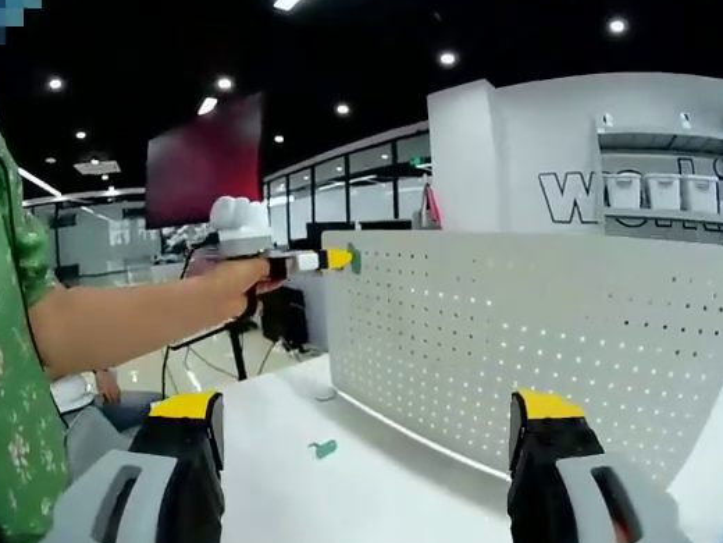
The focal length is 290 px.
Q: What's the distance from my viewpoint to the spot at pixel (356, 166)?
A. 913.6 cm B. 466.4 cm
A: B. 466.4 cm
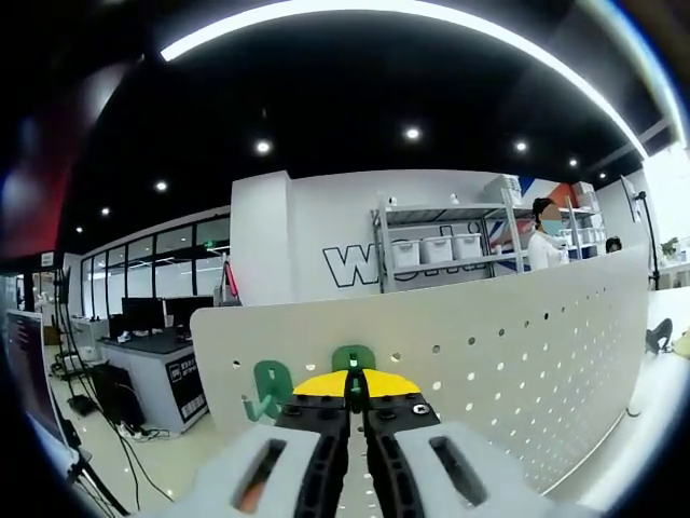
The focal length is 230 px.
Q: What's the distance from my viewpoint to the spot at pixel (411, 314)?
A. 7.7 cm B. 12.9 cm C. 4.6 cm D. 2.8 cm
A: B. 12.9 cm
